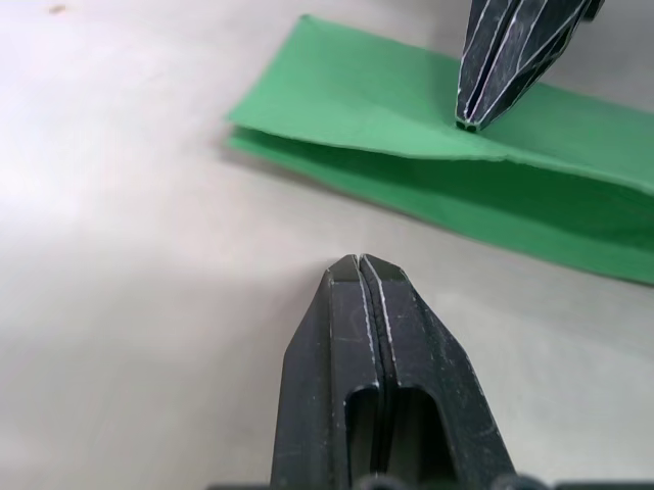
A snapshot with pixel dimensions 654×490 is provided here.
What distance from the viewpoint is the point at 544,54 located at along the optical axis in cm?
10.5

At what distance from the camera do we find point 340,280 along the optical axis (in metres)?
0.07

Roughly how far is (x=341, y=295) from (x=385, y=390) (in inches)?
0.70

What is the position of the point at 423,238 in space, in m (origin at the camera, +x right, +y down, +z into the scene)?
(0.025, -0.002, 0.107)

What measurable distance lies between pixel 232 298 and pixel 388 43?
102mm

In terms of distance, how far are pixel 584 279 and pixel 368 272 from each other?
0.218 feet

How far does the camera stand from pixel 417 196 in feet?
0.36

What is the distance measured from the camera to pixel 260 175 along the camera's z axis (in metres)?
0.11

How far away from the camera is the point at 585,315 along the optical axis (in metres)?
0.10

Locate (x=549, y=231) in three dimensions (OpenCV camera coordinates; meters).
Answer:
(0.062, -0.004, 0.111)

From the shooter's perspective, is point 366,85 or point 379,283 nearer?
point 379,283

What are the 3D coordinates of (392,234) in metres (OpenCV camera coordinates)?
(0.017, -0.003, 0.107)

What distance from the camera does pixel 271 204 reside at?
110mm

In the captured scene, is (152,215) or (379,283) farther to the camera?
(152,215)

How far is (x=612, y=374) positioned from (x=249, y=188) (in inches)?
4.09

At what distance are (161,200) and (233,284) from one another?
32mm

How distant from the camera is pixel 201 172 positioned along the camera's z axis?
0.375 ft

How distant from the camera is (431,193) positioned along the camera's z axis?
112 mm

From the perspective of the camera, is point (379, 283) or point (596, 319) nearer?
point (379, 283)

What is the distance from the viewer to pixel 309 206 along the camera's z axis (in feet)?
0.36
